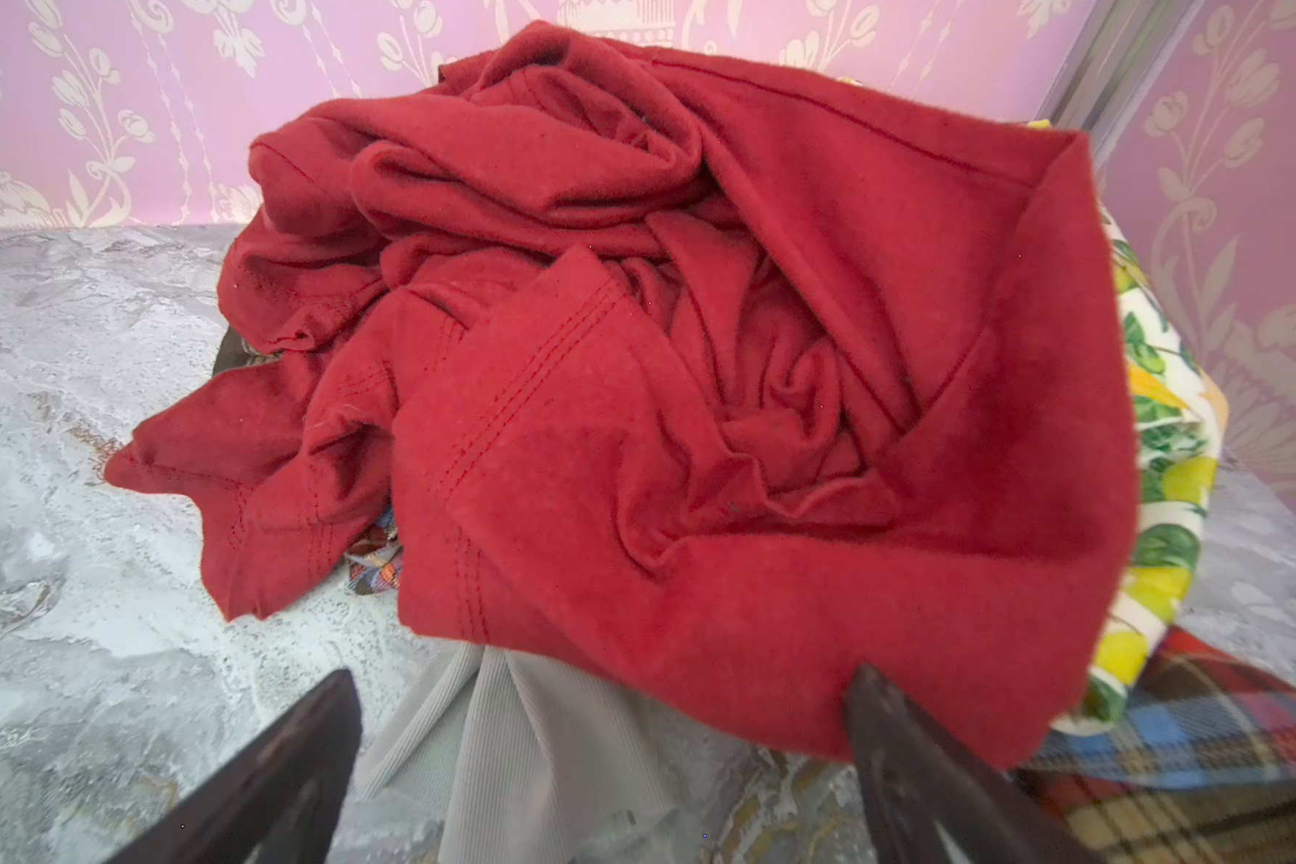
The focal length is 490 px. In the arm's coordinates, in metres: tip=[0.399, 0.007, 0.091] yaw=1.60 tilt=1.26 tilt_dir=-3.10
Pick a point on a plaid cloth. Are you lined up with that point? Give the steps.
Plaid cloth: at (1181, 725)
Going straight down, the gripper lands at: (603, 768)
Offset right in the picture ≈ 0.131 m
Offset up in the picture ≈ -0.001 m
Picture right, in the arm's axes = (cos(yaw), sin(yaw)) = (cos(1.60), sin(1.60)) = (-0.029, 1.000)
Picture up, in the arm's axes = (-sin(yaw), cos(yaw)) = (-1.000, -0.029)
Move = offset right × picture right + offset up × picture up = 0.131 × (-0.029, 1.000) + (-0.001) × (-1.000, -0.029) = (-0.003, 0.131) m
Target = tip + move = (0.399, 0.007) + (-0.003, 0.131) = (0.396, 0.138) m
Length of the move = √((-0.003)² + 0.131²) = 0.131 m
Lined up (within 0.02 m)? 0.131 ≥ 0.02, so no
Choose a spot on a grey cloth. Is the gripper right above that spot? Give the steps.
Grey cloth: at (513, 746)
Going straight down, the gripper lands at: (603, 768)
Offset right in the picture ≈ -0.025 m
Offset up in the picture ≈ 0.006 m
Picture right, in the arm's axes = (cos(yaw), sin(yaw)) = (cos(1.60), sin(1.60)) = (-0.029, 1.000)
Picture up, in the arm's axes = (-sin(yaw), cos(yaw)) = (-1.000, -0.029)
Move = offset right × picture right + offset up × picture up = -0.025 × (-0.029, 1.000) + 0.006 × (-1.000, -0.029) = (-0.005, -0.025) m
Target = tip + move = (0.399, 0.007) + (-0.005, -0.025) = (0.394, -0.018) m
Length of the move = √((-0.005)² + (-0.025)²) = 0.025 m
Lined up (within 0.02 m)? 0.025 ≥ 0.02, so no
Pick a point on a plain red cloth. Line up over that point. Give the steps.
Plain red cloth: at (693, 317)
Going straight down, the gripper lands at: (603, 768)
Offset right in the picture ≈ 0.034 m
Offset up in the picture ≈ 0.101 m
Picture right, in the arm's axes = (cos(yaw), sin(yaw)) = (cos(1.60), sin(1.60)) = (-0.029, 1.000)
Picture up, in the arm's axes = (-sin(yaw), cos(yaw)) = (-1.000, -0.029)
Move = offset right × picture right + offset up × picture up = 0.034 × (-0.029, 1.000) + 0.101 × (-1.000, -0.029) = (-0.102, 0.031) m
Target = tip + move = (0.399, 0.007) + (-0.102, 0.031) = (0.297, 0.038) m
Length of the move = √((-0.102)² + 0.031²) = 0.107 m
Lined up before the move (within 0.02 m)? 0.107 ≥ 0.02, so no
